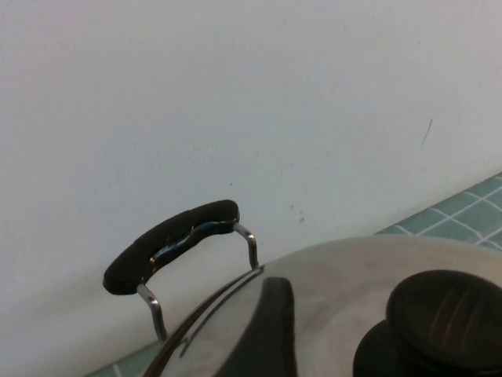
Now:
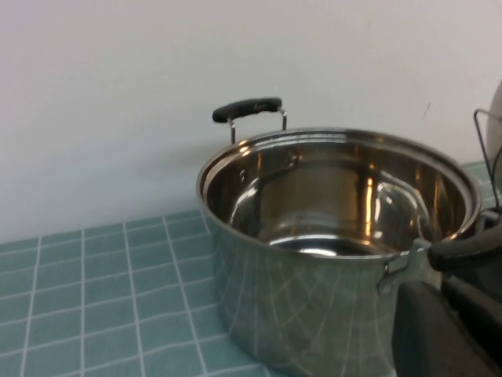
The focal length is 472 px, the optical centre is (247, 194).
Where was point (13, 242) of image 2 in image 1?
out of view
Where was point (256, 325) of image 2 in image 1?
out of view
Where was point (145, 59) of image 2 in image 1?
out of view
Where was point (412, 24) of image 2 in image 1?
[406, 24]
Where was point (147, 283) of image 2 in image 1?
out of view
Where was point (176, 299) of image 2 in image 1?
out of view
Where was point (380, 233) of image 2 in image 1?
out of view
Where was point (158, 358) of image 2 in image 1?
out of view
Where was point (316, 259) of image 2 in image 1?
out of view
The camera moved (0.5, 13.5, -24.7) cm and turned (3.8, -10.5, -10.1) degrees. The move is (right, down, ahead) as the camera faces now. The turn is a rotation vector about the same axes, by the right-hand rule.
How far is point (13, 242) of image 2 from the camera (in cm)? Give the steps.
Same point in image 1: out of view, so can't triangulate
Estimated depth ~ 59.7 cm
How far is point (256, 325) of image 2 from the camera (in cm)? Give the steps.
Same point in image 1: out of view, so can't triangulate
Estimated depth ~ 38.8 cm
